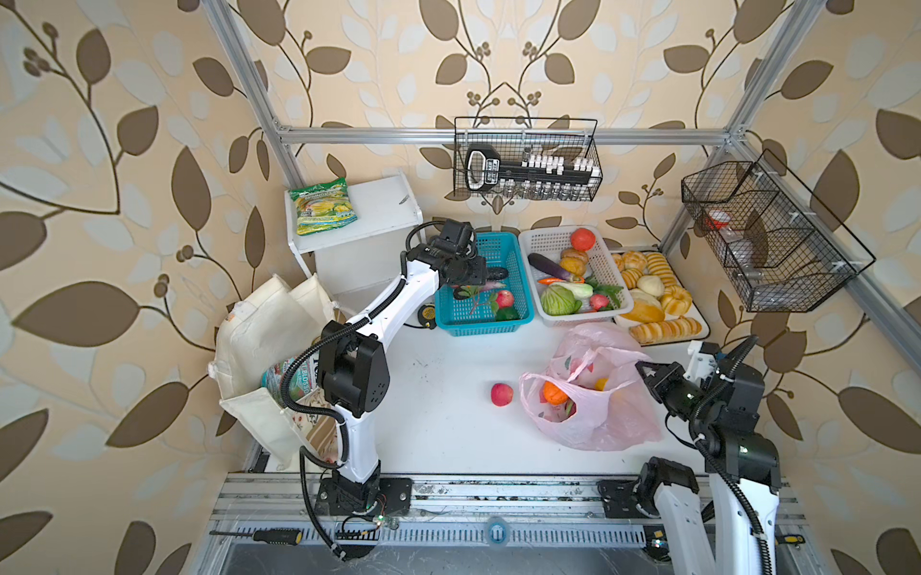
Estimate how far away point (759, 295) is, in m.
0.656
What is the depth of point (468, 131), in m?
0.924
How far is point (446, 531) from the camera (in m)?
0.717
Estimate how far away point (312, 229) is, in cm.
78.4
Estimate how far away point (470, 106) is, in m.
0.888
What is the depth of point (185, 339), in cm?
66.6
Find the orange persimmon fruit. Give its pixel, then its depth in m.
(554, 397), 0.835 m
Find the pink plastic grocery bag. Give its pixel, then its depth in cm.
(593, 394), 69.4 cm
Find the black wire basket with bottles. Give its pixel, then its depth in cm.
(498, 159), 83.1 cm
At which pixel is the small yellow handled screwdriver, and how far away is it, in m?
(779, 538), 0.701 m
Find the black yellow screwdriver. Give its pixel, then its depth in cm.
(273, 536), 69.3 cm
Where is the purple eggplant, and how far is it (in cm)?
(549, 267), 112.8 cm
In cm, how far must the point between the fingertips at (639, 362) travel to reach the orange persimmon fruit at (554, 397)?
21.2
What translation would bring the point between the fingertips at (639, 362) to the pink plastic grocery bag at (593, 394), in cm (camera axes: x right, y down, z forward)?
-10.8, 5.5, -3.8
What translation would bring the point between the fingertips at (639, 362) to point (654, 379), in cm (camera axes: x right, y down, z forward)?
-2.1, 0.7, -10.4
